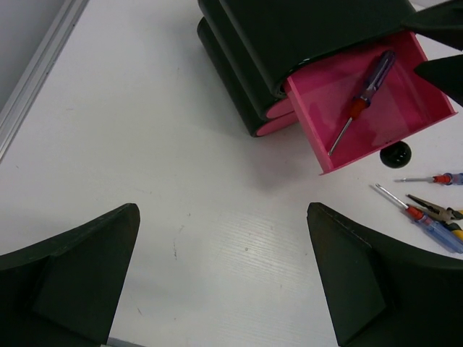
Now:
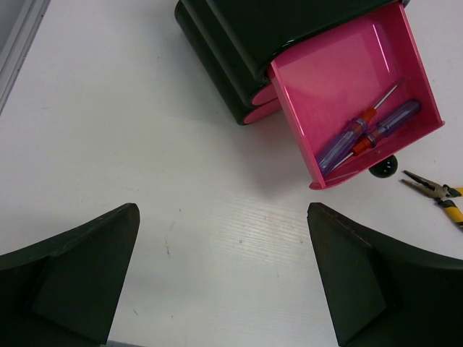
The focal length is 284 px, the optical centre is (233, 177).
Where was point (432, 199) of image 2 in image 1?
[437, 222]
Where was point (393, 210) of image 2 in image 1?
[398, 228]
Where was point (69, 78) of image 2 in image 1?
[94, 83]
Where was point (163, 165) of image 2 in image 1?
[176, 170]
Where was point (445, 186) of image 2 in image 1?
[449, 209]
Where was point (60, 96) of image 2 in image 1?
[83, 99]
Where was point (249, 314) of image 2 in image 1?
[251, 322]
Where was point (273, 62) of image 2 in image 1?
[289, 78]
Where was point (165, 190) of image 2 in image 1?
[176, 194]
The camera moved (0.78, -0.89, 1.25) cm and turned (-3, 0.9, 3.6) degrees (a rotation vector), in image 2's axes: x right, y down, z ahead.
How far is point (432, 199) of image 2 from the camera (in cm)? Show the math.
In image 1: (437, 222)
Lens distortion: small
Corrected for the turn = (437, 222) rotated by (3, -0.9, -3.6) degrees = (431, 194)
Parallax in y = 194 - 199 = -5 px, too small to triangulate
Depth by eye ≈ 43.1 cm
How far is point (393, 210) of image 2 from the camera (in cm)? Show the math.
In image 1: (398, 228)
Lens distortion: small
Corrected for the turn = (398, 228) rotated by (3, -0.9, -3.6) degrees = (393, 202)
Parallax in y = 202 - 210 = -8 px, too small to triangulate
Depth by eye ≈ 41.8 cm
